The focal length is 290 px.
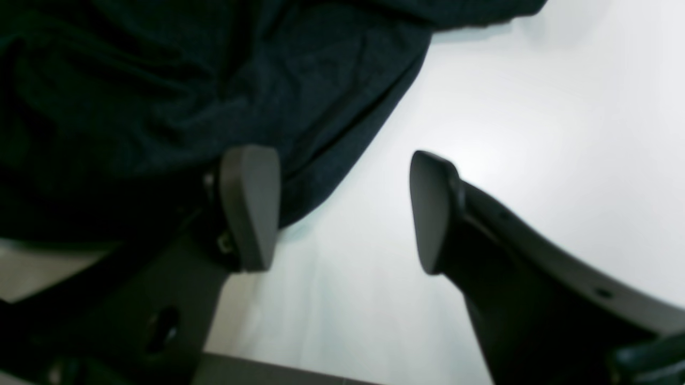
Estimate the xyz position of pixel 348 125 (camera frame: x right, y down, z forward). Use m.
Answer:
(0.003, -0.039, 0.170)

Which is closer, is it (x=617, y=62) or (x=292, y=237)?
(x=292, y=237)

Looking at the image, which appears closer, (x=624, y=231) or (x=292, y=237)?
(x=292, y=237)

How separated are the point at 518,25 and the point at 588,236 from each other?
156 millimetres

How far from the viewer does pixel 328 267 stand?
171mm

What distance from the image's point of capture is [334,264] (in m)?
0.17

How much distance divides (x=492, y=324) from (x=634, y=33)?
11.32 inches

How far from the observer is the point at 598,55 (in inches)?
8.38

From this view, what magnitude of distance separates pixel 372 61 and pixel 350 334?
0.535ft

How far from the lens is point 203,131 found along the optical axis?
0.479ft

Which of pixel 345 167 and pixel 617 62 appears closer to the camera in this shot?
pixel 345 167

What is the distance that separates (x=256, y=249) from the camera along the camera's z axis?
0.09 m

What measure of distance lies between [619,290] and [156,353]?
9.2 cm

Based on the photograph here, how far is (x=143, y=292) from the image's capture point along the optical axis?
5.9cm

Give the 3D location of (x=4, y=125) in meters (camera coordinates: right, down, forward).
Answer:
(-0.156, -0.031, 0.131)

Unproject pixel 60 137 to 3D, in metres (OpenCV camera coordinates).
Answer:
(-0.127, -0.025, 0.130)

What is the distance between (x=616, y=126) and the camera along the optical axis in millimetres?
216

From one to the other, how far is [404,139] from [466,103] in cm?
5.0

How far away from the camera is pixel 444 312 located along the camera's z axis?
186mm

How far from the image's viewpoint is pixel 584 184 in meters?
0.21

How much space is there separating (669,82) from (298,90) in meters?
0.30
